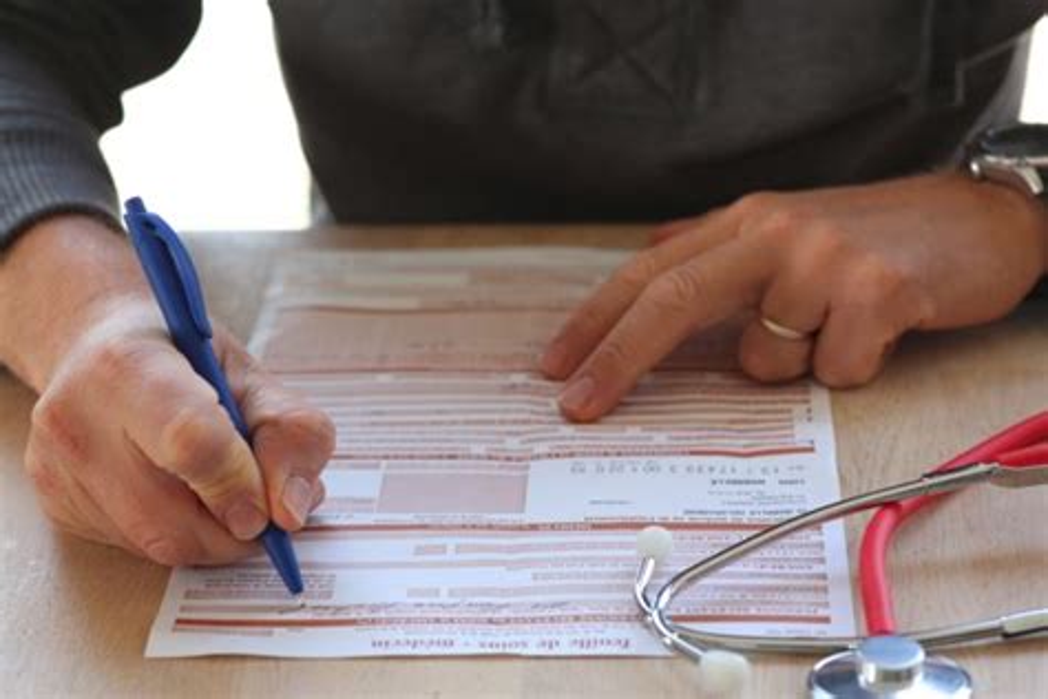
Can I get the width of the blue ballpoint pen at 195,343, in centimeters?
~1.0 cm.
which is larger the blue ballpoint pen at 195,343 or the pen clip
The blue ballpoint pen.
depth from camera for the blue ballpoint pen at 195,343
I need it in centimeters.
~92.7 cm.
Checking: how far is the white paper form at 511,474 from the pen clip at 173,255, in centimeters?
~13.9 cm.
